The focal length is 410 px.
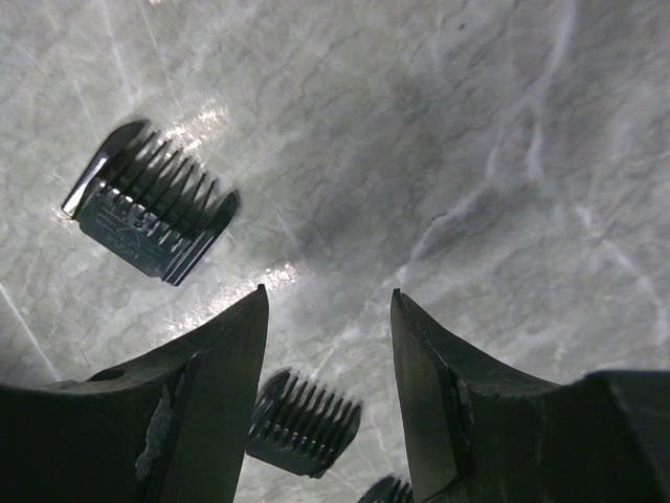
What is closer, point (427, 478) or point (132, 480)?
point (132, 480)

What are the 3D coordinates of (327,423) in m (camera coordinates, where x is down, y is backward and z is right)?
(0.083, -0.195, -0.008)

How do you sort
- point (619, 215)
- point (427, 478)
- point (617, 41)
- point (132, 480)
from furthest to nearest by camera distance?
point (619, 215) → point (617, 41) → point (427, 478) → point (132, 480)

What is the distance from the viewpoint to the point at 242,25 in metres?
0.131

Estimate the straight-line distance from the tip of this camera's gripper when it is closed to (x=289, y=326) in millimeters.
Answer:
36

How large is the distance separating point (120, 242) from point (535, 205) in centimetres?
15.6

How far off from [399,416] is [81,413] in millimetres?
175

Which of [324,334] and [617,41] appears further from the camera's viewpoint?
[324,334]

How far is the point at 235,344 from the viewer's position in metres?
0.104

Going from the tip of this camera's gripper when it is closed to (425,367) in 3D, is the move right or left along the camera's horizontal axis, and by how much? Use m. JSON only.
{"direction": "right", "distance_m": 0.022}

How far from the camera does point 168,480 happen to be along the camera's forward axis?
71mm

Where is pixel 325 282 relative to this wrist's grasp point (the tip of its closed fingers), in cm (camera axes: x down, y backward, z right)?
(-0.5, -2.0, -0.2)

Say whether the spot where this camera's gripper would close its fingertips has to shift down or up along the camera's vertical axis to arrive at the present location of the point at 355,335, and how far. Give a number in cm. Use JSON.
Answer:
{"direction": "down", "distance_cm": 1.9}

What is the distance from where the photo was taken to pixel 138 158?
144 mm

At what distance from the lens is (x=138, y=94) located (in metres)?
0.139

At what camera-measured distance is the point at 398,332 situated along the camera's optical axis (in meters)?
0.127

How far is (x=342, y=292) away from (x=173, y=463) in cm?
10.8

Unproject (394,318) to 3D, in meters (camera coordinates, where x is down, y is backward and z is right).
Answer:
(0.023, -0.137, 0.017)

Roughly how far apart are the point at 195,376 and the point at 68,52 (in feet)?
0.397

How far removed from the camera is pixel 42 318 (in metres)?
0.173

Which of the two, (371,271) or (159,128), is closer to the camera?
(159,128)

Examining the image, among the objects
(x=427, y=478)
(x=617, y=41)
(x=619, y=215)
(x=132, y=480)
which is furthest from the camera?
(x=619, y=215)

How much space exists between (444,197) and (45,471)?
13.9 cm

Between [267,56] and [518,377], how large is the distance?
0.120m

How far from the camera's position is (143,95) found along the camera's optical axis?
0.139 m

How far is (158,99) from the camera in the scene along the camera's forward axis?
0.139 meters

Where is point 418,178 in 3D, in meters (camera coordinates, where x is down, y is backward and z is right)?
(-0.026, -0.153, 0.028)
